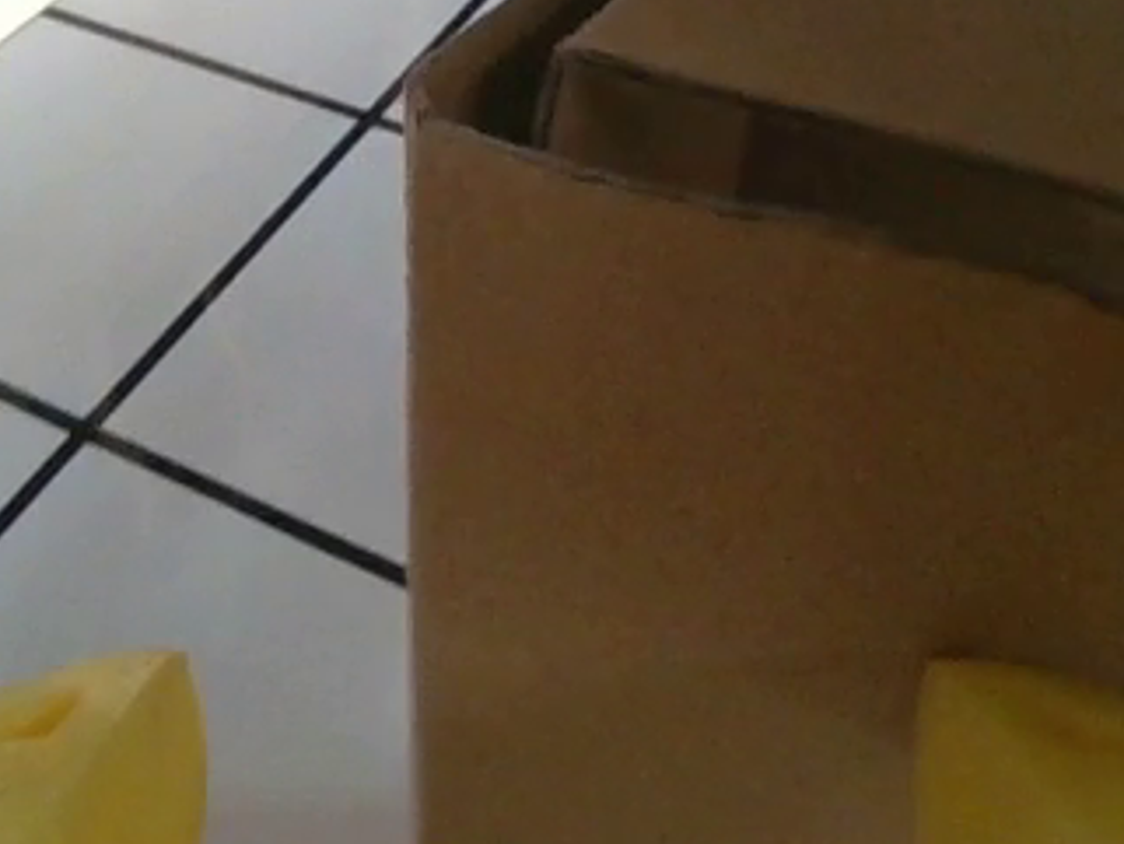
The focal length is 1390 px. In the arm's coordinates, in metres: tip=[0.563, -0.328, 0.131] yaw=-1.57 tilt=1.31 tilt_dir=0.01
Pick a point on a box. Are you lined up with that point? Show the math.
Box: at (943, 260)
Where the gripper would land if it went straight down: (557, 729)
Gap right in the picture ≈ 0.021 m
Gap up in the picture ≈ 0.004 m
Picture right, in the arm's axes = (cos(yaw), sin(yaw)) = (cos(-1.57), sin(-1.57)) = (0.001, -1.000)
Picture up, in the arm's axes = (-sin(yaw), cos(yaw)) = (1.000, 0.001)
Move = gap right * picture right + gap up * picture up = 0.021 * (0.001, -1.000) + 0.004 * (1.000, 0.001) = (0.004, -0.021) m
Goal = tip + move = (0.563, -0.328) + (0.004, -0.021) = (0.567, -0.349) m
Length of the move = sqrt(0.004^2 + (-0.021)^2) = 0.021 m
Lined up (within 0.02 m)? 0.021 >= 0.02, so no
